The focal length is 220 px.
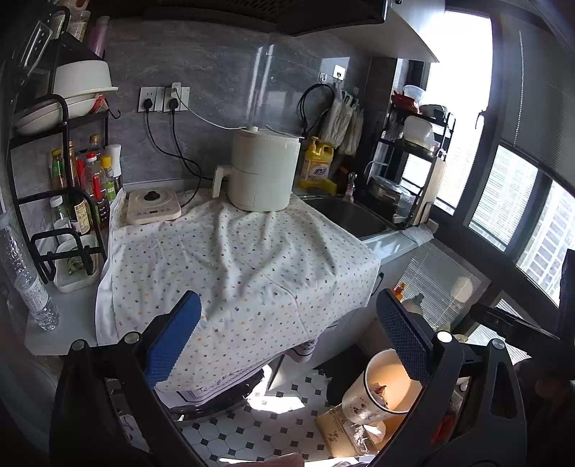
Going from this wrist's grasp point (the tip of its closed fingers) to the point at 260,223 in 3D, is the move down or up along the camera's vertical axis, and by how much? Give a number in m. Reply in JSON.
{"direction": "up", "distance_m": 0.054}

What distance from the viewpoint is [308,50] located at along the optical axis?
0.702 meters

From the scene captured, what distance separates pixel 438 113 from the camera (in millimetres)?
641

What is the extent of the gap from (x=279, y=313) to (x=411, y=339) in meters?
0.382

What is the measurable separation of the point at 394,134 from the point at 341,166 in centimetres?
33.1

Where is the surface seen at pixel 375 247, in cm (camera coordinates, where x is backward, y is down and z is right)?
(-68.0, 5.7, 28.6)

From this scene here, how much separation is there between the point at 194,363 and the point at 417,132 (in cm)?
105.6

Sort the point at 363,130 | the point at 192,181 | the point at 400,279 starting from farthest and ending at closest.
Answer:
the point at 400,279
the point at 363,130
the point at 192,181

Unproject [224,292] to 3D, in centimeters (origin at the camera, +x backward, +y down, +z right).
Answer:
(-39.9, 12.0, -12.0)

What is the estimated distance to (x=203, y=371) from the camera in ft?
1.217

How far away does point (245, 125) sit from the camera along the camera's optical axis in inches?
30.52

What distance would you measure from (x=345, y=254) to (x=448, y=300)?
781mm

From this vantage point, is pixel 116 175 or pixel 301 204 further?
pixel 301 204

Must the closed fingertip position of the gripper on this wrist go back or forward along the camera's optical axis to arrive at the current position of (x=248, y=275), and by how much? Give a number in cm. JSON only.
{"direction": "forward", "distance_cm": 33.2}

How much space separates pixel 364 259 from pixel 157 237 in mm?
566

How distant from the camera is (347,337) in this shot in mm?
1027

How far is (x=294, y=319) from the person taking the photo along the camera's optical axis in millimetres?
480

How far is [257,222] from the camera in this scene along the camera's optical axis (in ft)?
2.178

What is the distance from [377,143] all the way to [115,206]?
1124 millimetres

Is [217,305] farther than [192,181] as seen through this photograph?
No

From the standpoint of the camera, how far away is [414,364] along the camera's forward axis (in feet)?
0.220

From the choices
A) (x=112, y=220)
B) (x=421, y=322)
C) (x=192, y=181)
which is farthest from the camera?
(x=192, y=181)

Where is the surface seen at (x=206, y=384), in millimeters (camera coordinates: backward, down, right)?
(-395, 358, -187)

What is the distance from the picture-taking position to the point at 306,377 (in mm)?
1089

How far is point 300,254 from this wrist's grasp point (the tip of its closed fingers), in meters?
0.442

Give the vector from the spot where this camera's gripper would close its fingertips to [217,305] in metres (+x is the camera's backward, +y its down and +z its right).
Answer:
(-0.243, 0.102, -0.127)

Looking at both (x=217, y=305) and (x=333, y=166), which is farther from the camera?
(x=333, y=166)
